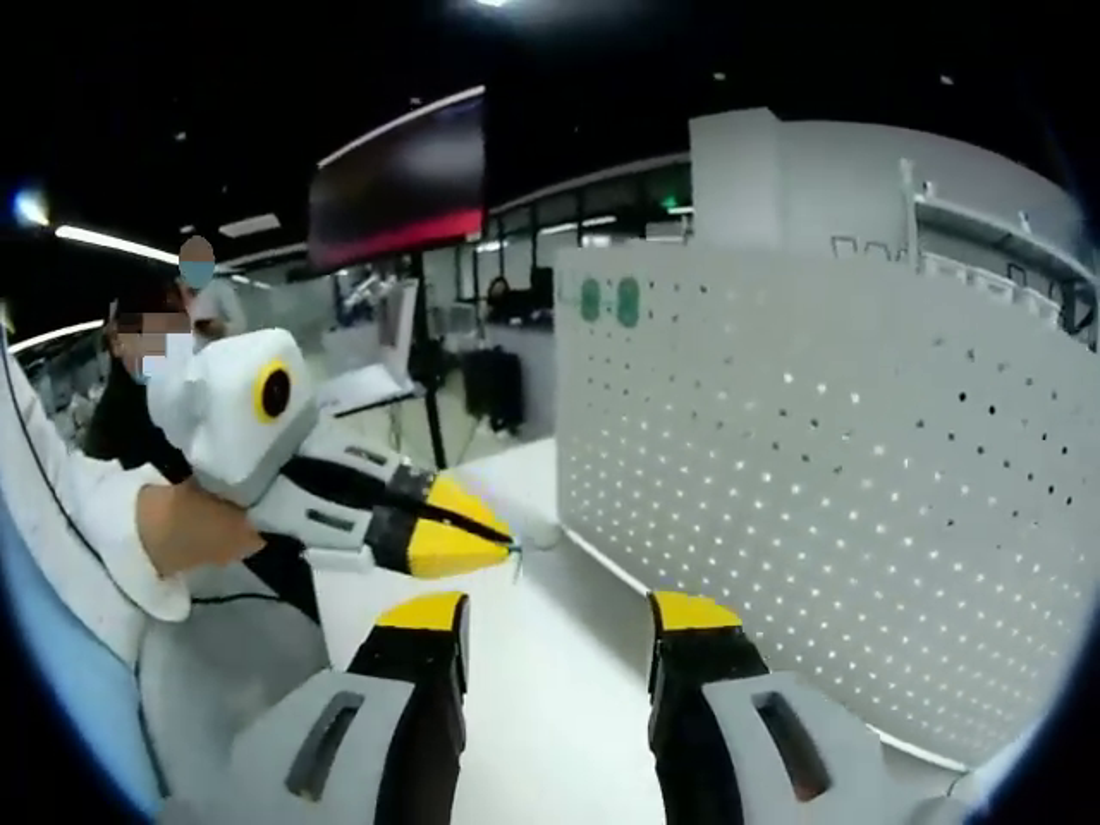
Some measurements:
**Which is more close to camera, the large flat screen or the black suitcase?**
the large flat screen

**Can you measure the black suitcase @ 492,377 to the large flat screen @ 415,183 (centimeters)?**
212.1 cm

